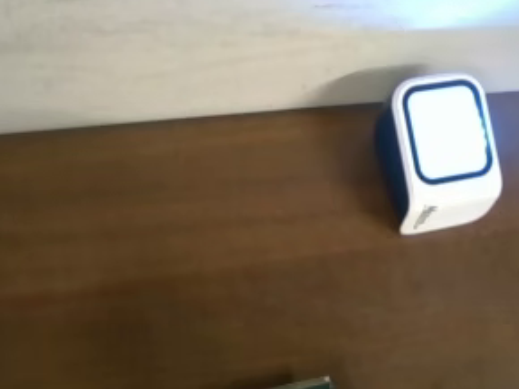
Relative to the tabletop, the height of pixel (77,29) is 5 inches.
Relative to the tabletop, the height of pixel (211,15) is 6 inches.
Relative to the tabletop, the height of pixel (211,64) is 3 inches.
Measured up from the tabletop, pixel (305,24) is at 5 inches.
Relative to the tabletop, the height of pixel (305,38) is 4 inches.
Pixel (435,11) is 5 inches above the tabletop.
